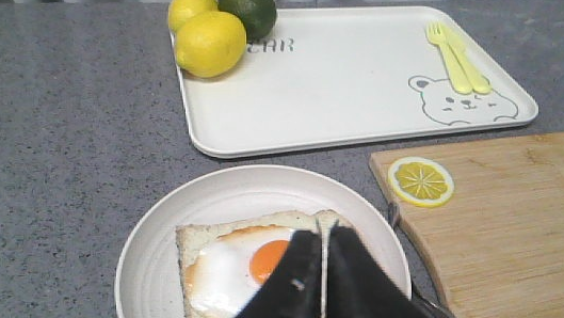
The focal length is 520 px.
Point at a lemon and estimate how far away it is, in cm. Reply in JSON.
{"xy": [418, 179], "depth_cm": 45.9}
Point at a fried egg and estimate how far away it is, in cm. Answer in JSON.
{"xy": [230, 268], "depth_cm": 35.3}
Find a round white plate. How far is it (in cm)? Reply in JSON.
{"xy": [235, 193], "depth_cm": 42.7}
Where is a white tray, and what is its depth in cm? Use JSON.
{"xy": [339, 76], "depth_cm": 60.3}
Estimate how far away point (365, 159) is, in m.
0.498
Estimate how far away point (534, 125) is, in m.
0.578
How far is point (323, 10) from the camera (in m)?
0.698
